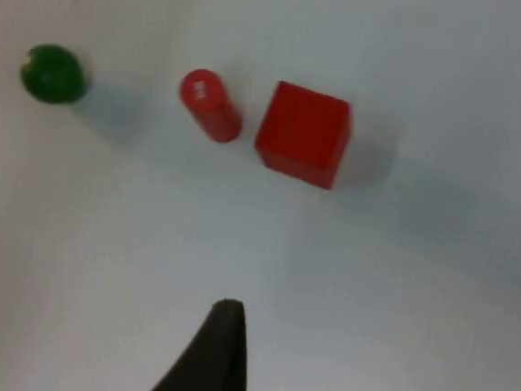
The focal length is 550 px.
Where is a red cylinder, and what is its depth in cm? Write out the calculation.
Location: (209, 105)
Edges: (193, 117), (228, 96)
Size in the image = sqrt((228 - 193)**2 + (117 - 96)**2) = 41 px
True size ~ 2.6 cm
Distance from the camera = focal length * true size / size in the image = 550 * 2.6 / 41 = 34.9 cm
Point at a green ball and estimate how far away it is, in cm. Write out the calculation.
Location: (54, 74)
Edges: (54, 45), (54, 104)
Size in the image = 104 - 45 = 59 px
True size ~ 4.1 cm
Distance from the camera = focal length * true size / size in the image = 550 * 4.1 / 59 = 38.2 cm
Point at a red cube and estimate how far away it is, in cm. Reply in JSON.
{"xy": [303, 133], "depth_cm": 33.7}
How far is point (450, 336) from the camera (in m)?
0.340
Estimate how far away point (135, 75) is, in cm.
42.1
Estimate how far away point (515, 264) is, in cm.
34.6
